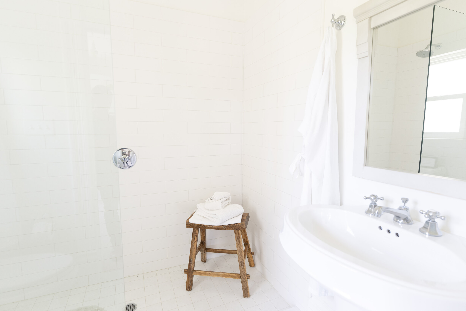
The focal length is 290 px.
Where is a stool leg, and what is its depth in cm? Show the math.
Pixel: (242, 264)
Edges: (237, 230), (246, 297)
Apparent size = sqrt((246 - 237)^2 + (297 - 230)^2) = 68 px
Real size ≈ 43.5 cm
Distance = focal length * real size / apparent size = 290 * 43.5 / 68 = 185.5 cm
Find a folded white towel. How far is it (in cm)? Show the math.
Pixel: (210, 223)
Edges: (189, 219), (240, 220)
Apparent size = sqrt((240 - 189)^2 + (220 - 219)^2) = 51 px
Real size ≈ 33.9 cm
Distance = focal length * real size / apparent size = 290 * 33.9 / 51 = 192.8 cm
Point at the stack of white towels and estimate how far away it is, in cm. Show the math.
Pixel: (217, 210)
Edges: (189, 218), (242, 207)
Apparent size = sqrt((242 - 189)^2 + (218 - 207)^2) = 54 px
Real size ≈ 35.9 cm
Distance = focal length * real size / apparent size = 290 * 35.9 / 54 = 192.8 cm
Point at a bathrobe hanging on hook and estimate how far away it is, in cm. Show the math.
Pixel: (320, 132)
Edges: (316, 203), (328, 27)
Apparent size = sqrt((328 - 316)^2 + (203 - 27)^2) = 176 px
Real size ≈ 85.2 cm
Distance = focal length * real size / apparent size = 290 * 85.2 / 176 = 140.4 cm
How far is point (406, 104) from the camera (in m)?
1.18
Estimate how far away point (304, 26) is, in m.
1.59
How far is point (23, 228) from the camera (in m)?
1.03
